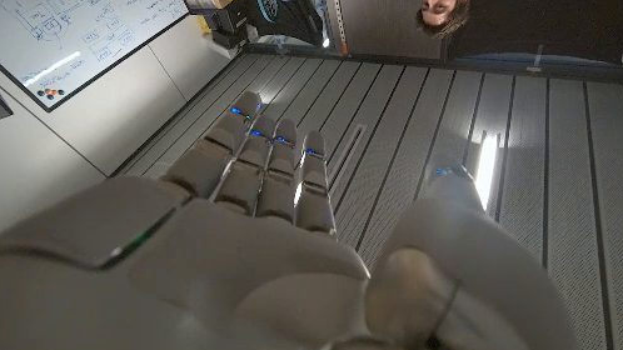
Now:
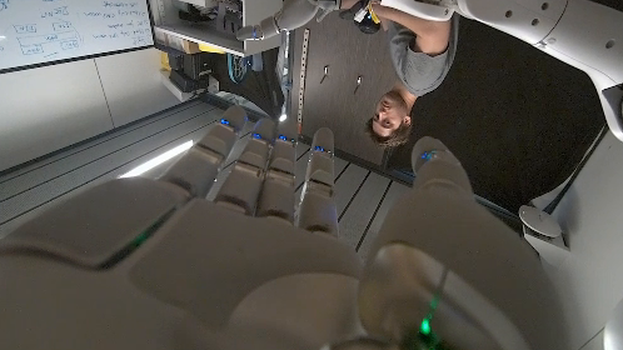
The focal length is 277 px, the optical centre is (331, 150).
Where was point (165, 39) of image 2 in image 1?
[196, 2]
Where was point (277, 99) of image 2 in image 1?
[315, 24]
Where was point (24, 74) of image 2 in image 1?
[107, 77]
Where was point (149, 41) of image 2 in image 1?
[184, 10]
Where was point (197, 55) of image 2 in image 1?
[228, 7]
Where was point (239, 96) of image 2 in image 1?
[279, 35]
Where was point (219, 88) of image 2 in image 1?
[258, 33]
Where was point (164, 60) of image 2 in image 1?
[202, 24]
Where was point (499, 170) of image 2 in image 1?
[591, 16]
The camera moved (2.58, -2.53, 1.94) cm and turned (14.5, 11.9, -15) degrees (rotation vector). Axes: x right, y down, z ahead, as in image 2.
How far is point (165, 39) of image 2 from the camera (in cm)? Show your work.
Same point in image 1: (196, 2)
Lens distortion: small, but non-square pixels can throw off triangulation
Depth by eye ≈ 214.3 cm
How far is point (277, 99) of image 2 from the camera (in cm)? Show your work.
Same point in image 1: (315, 24)
Lens distortion: small, but non-square pixels can throw off triangulation
Depth by eye ≈ 239.7 cm
